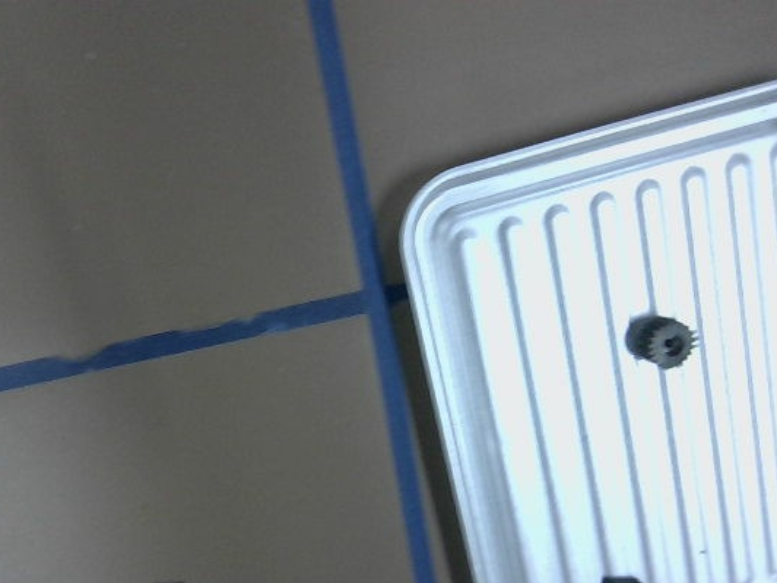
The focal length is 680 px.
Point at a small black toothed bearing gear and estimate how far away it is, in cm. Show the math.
Position in the image: (659, 339)
Opposite edges: (631, 325), (689, 354)
Apparent span = √((689 - 631)² + (354 - 325)²) = 65 px
Real span ≈ 2.9 cm
Distance = focal length × real span / apparent span = 680 × 2.9 / 65 = 30.3 cm
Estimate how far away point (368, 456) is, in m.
0.304
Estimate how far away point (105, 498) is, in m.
0.297
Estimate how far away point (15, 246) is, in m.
0.272
